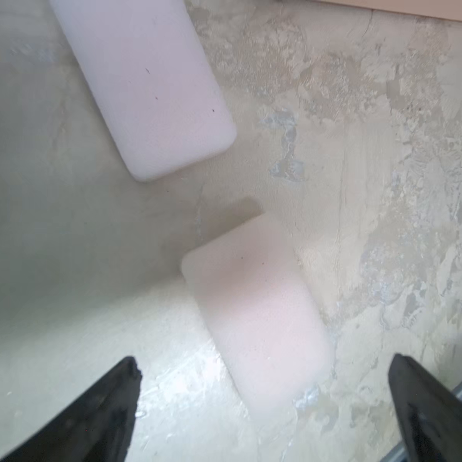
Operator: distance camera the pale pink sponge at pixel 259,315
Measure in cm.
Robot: Around 16.3 centimeters.
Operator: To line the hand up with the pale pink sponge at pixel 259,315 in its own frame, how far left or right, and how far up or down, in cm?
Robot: 0.6 centimeters left and 3.4 centimeters down.
